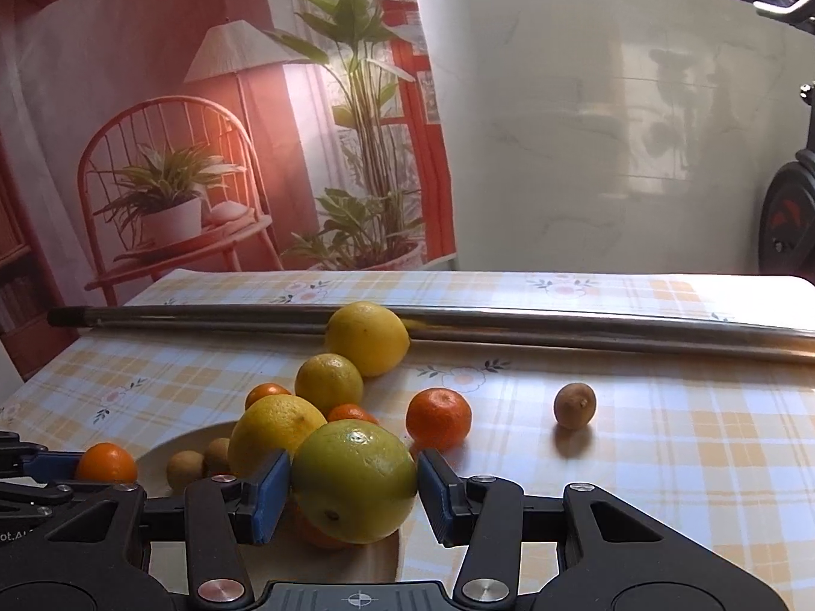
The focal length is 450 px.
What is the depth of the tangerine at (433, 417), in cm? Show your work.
Physical span: about 3.8 cm
Endpoints: (406, 414), (470, 423)
Span in the image = sqrt((470 - 406)^2 + (423 - 414)^2) = 65 px
Depth = focal length * physical span / span in the image = 450 * 3.8 / 65 = 26.3 cm
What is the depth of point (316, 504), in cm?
13.1
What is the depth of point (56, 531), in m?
0.064
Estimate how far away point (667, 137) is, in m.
0.966
